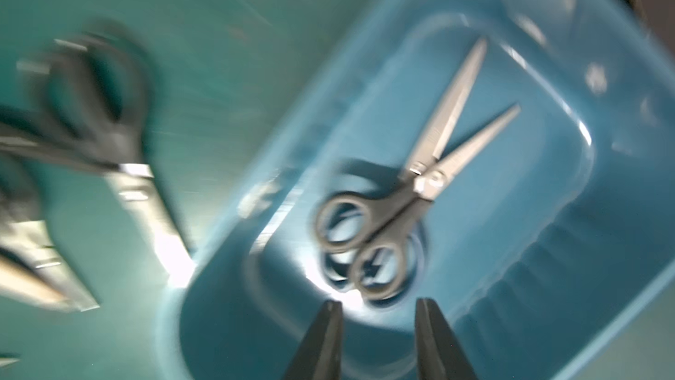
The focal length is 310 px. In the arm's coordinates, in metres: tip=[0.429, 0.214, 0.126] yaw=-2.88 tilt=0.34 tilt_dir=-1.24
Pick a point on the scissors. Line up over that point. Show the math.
Scissors: pixel (393, 214)
Where the gripper would land: (371, 221)
Gap right in the picture ≈ 0.012 m
Gap up in the picture ≈ 0.004 m
Picture right, in the arm's axes = (cos(yaw), sin(yaw)) = (cos(-2.88), sin(-2.88)) = (-0.966, -0.259)
Picture up, in the arm's axes = (-sin(yaw), cos(yaw)) = (0.259, -0.966)
Move = gap right · picture right + gap up · picture up = 0.012 · (-0.966, -0.259) + 0.004 · (0.259, -0.966) = (-0.011, -0.007) m
Goal = tip + move = (0.429, 0.214) + (-0.011, -0.007) = (0.418, 0.207) m
Distance to move = √((-0.011)² + (-0.007)²) = 0.013 m
Lined up to begin with (within 0.02 m)? 0.013 < 0.02, so yes
